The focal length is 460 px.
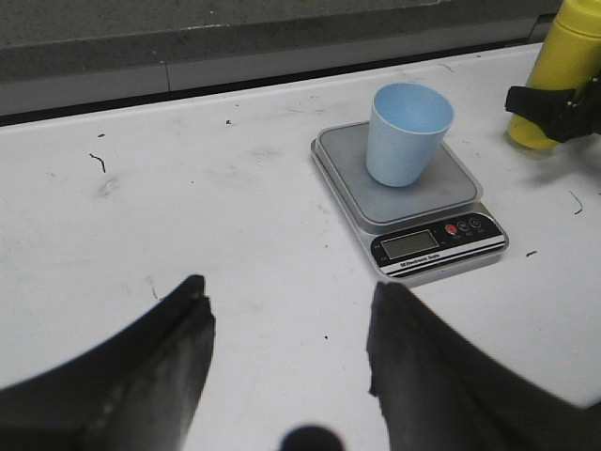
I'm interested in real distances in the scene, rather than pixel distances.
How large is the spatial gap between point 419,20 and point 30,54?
1.584 ft

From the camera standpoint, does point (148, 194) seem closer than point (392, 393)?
No

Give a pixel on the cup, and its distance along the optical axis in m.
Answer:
(406, 134), 0.403 m

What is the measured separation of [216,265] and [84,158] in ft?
0.68

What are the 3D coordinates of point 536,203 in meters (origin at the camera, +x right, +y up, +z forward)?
(0.269, 0.001, 0.530)

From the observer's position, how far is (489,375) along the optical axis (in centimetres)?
7.6

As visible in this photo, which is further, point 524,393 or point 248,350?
point 248,350

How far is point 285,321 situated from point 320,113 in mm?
300

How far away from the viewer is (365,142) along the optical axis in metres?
0.51

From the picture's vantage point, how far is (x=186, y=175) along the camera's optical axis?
1.667 feet

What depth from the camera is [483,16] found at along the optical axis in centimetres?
68.9

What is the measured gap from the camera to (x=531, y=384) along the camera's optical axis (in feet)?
0.24

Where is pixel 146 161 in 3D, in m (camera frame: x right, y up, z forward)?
(-0.173, 0.048, 0.516)

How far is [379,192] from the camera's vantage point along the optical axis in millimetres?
465

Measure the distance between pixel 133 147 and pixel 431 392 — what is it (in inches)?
19.80

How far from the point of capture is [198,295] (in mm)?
107

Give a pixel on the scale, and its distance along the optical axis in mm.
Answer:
(413, 201), 462 mm

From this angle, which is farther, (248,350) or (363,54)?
(363,54)

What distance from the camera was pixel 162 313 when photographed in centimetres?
9.4
